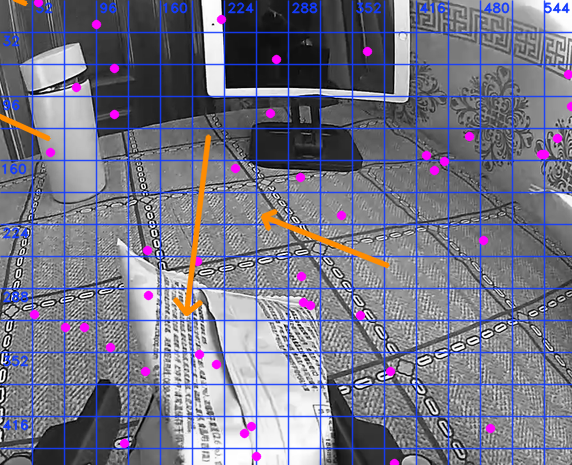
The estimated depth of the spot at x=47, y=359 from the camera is 21.8 cm.
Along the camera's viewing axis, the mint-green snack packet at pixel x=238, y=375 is 9.2 cm out.
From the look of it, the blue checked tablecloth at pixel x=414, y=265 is 32.5 cm from the camera.
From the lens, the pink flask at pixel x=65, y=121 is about 34.0 cm away.
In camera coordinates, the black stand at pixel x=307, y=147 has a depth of 47.1 cm.
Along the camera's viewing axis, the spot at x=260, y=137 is 52.3 cm out.
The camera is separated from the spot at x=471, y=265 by 33.0 cm.
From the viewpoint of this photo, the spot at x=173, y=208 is 37.7 cm away.
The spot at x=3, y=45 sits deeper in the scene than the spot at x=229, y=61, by 29.9 cm.
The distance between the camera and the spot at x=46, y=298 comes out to 26.5 cm.
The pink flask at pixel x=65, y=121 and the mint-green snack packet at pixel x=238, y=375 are 35.1 cm apart.
